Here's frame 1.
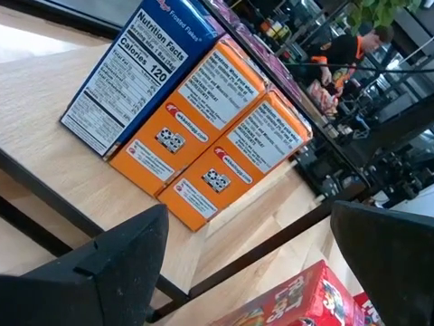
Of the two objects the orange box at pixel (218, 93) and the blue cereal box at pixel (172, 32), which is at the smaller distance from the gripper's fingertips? orange box
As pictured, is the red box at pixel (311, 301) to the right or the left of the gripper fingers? right
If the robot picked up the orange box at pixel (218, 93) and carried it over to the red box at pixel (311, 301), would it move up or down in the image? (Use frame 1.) down
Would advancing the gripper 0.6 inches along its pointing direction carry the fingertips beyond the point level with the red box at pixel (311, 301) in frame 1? No
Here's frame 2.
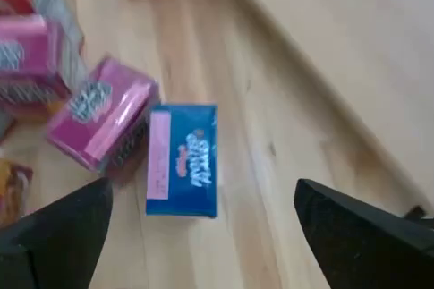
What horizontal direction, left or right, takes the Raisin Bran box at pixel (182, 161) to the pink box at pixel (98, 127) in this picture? left
